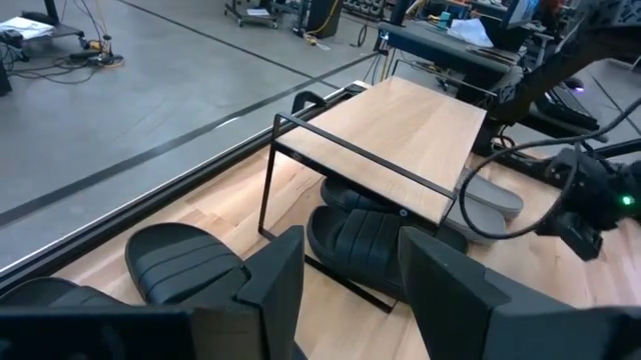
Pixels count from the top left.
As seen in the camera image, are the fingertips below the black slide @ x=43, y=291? No.
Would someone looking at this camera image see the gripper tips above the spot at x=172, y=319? Yes.
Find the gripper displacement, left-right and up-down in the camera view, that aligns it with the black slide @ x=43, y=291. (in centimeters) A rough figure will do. 27cm left, then 14cm down.
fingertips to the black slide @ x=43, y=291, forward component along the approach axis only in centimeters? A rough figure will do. Around 15cm.
